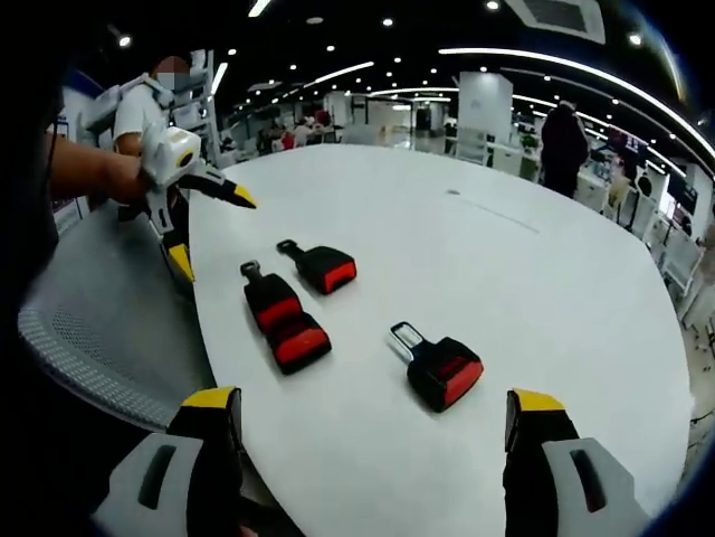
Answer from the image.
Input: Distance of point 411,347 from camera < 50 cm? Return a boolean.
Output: True
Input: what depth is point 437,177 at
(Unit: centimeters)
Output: 71.7 cm.
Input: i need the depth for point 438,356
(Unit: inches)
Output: 7.1 in.
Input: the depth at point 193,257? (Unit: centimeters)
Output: 37.0 cm.
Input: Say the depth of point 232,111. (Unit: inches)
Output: 157.5 in.
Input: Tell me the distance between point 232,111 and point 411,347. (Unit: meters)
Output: 6.432 m.
